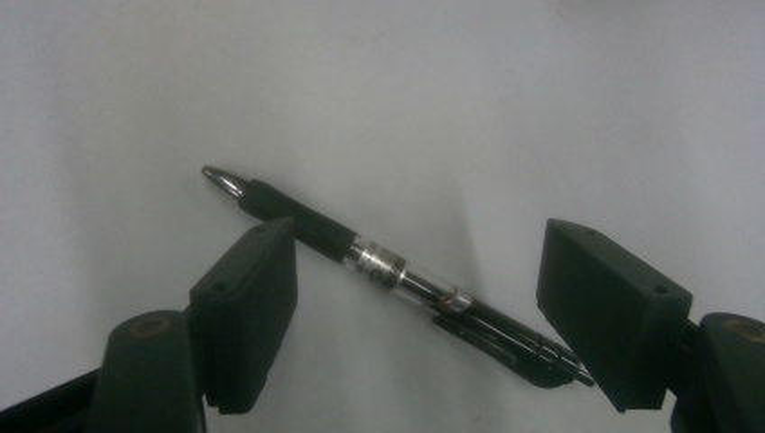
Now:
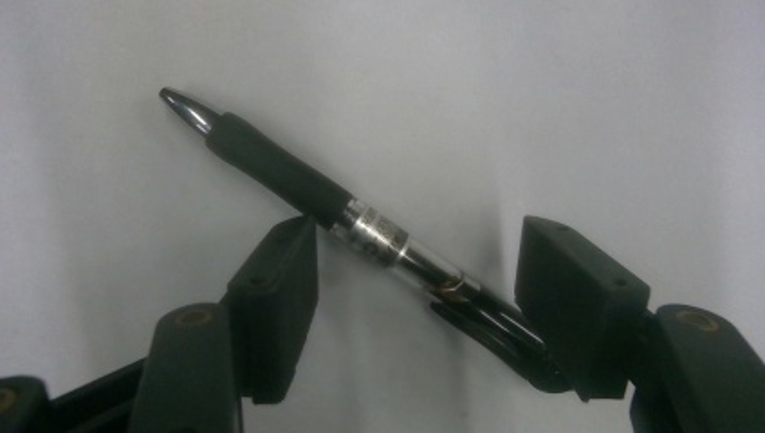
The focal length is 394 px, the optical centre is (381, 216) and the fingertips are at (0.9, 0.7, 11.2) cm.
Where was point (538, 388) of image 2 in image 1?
[539, 387]
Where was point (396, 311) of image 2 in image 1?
[402, 328]
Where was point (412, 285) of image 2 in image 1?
[414, 303]
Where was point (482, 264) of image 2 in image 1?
[472, 279]
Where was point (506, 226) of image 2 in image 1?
[489, 245]
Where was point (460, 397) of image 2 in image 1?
[459, 398]
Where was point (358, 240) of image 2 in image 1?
[364, 269]
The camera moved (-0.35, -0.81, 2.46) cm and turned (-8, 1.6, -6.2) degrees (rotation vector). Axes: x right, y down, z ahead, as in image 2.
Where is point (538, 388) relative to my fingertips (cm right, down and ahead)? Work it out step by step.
In image 1: (539, 387)
Lens distortion: small
Without the rotation = (539, 387) rotated by (8, -1.6, 6.2) degrees = (504, 338)
Shift in y = 338 - 388 = -50 px
Pixels from centre = 338 - 216 = 122 px
Depth = (focal length · move down - pixels from centre · move ahead) / shift = (394 · (-0.81) - 122 · 2.46) / (-50) = (-319.14 - 300.12) / (-50) = -619.26 / (-50) = 12.4 cm
Right of the camera = (x - centre x) · depth / focal length = (538 - 381) · 12.4 / 394 = 4.9 cm
Down from the camera = (y - centre y) · depth / focal length = (388 - 216) · 12.4 / 394 = 5.4 cm
From the fingertips = (right, down, depth) - fingertips = (4.9, 5.4, 12.4) - (0.9, 0.7, 11.2) = (4.0, 4.7, 1.2) cm
Between the fingers? no
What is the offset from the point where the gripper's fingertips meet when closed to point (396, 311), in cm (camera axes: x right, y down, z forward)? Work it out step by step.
In image 1: (402, 328)
Lens distortion: small
Without the rotation = (402, 328) rotated by (8, -1.6, 6.2) degrees = (382, 271)
Shift in y = 271 - 311 = -40 px
Pixels from centre = 271 - 216 = 55 px
Depth = (focal length · move down - pixels from centre · move ahead) / shift = (394 · (-0.81) - 55 · 2.46) / (-40) = (-319.14 - 135.3) / (-40) = -454.44 / (-40) = 11.4 cm
Right of the camera = (x - centre x) · depth / focal length = (396 - 381) · 11.4 / 394 = 0.4 cm
Down from the camera = (y - centre y) · depth / focal length = (311 - 216) · 11.4 / 394 = 2.7 cm
From the fingertips = (right, down, depth) - fingertips = (0.4, 2.7, 11.4) - (0.9, 0.7, 11.2) = (-0.5, 2.0, 0.2) cm
Between the fingers? no
